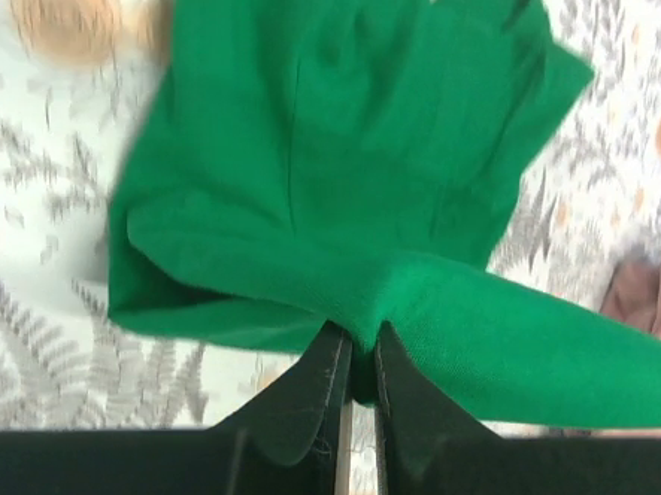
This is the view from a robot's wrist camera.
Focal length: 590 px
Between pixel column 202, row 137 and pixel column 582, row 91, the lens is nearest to pixel column 202, row 137.
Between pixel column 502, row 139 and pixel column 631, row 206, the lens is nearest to pixel column 502, row 139.
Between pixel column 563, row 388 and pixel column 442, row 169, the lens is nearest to pixel column 563, row 388.
